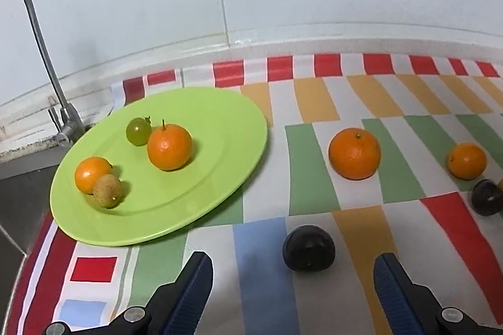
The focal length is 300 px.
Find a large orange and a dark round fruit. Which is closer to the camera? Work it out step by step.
Large orange: at (353, 150), depth ~ 21.3 cm
Dark round fruit: at (308, 248), depth ~ 16.0 cm
Compare the depths: 16.0 < 21.3
Closer to the camera: dark round fruit
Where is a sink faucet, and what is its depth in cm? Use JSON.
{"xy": [70, 129], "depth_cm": 28.9}
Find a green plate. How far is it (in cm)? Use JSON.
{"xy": [225, 124], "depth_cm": 27.7}
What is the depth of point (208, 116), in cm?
29.2
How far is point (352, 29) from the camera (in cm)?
37.3
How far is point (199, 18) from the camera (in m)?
0.34
